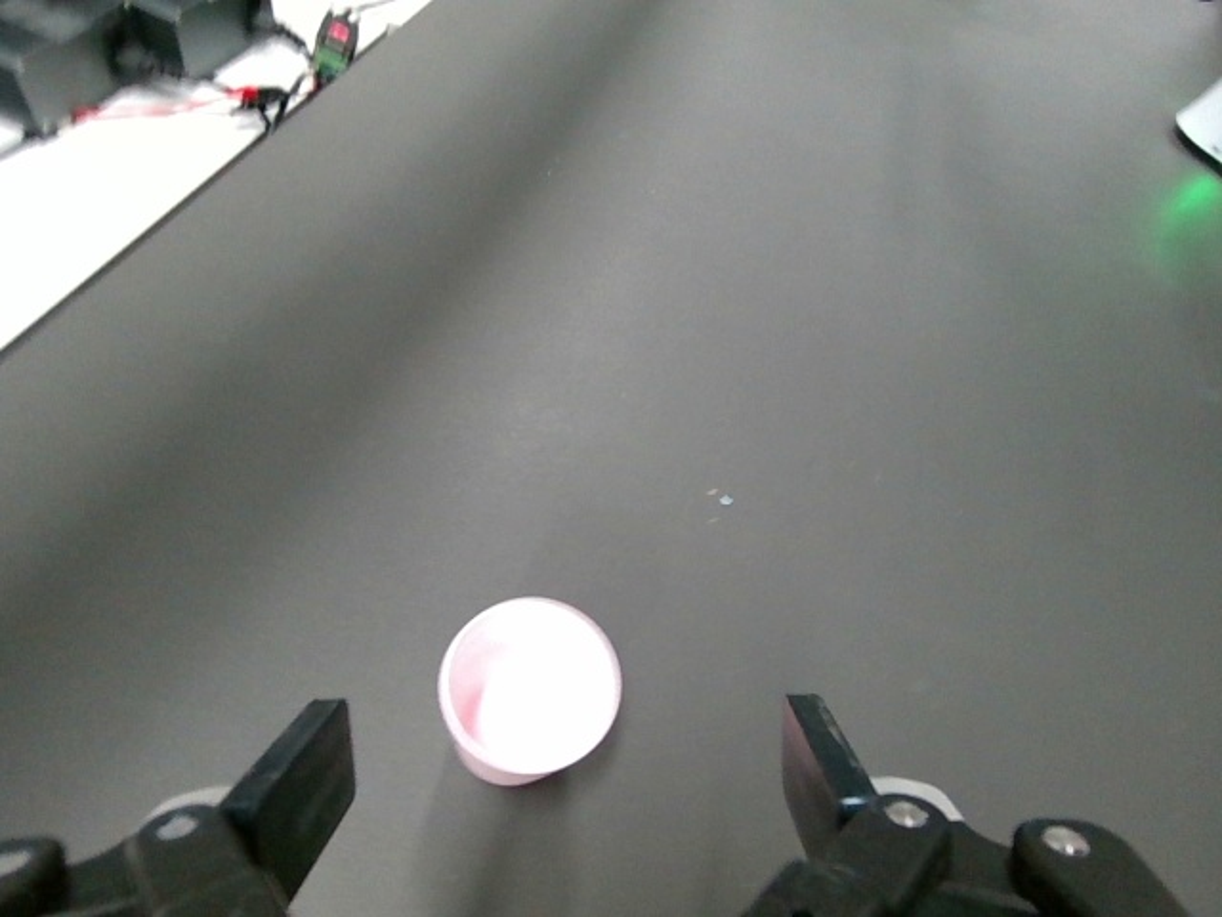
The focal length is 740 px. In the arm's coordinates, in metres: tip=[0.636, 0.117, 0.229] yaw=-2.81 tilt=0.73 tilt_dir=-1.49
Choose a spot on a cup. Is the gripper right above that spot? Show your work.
Cup: at (527, 679)
Where the gripper would land: (498, 874)
Error right in the picture: about 0.006 m
Error up in the picture: about 0.081 m
Picture right, in the arm's axes = (cos(yaw), sin(yaw)) = (cos(-2.81), sin(-2.81)) = (-0.946, -0.326)
Picture up, in the arm's axes = (-sin(yaw), cos(yaw)) = (0.326, -0.946)
Move = error right * picture right + error up * picture up = 0.006 * (-0.946, -0.326) + 0.081 * (0.326, -0.946) = (0.021, -0.079) m
Goal = tip + move = (0.636, 0.117) + (0.021, -0.079) = (0.657, 0.038) m
Distance to move = sqrt(0.021^2 + (-0.079)^2) = 0.082 m
Lined up (within 0.02 m)? 0.082 >= 0.02, so no
